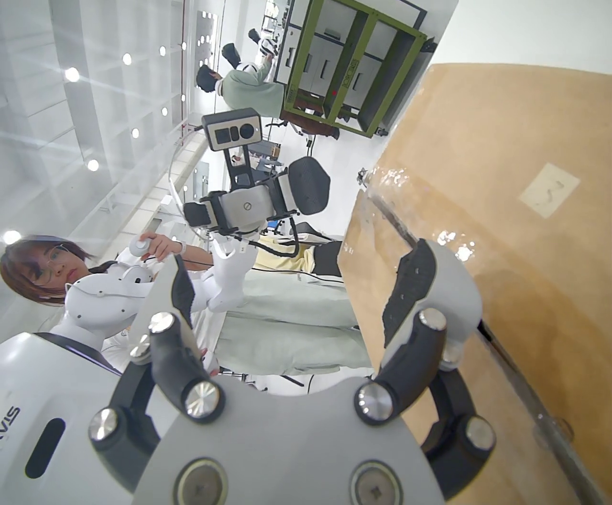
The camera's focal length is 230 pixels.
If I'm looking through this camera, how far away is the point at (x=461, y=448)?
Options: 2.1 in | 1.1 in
2.1 in
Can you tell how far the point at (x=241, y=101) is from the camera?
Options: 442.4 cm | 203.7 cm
203.7 cm
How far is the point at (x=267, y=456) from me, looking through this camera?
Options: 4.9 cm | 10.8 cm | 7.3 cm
4.9 cm
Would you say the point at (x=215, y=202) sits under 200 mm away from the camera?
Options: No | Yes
No
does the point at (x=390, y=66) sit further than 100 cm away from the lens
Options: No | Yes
Yes
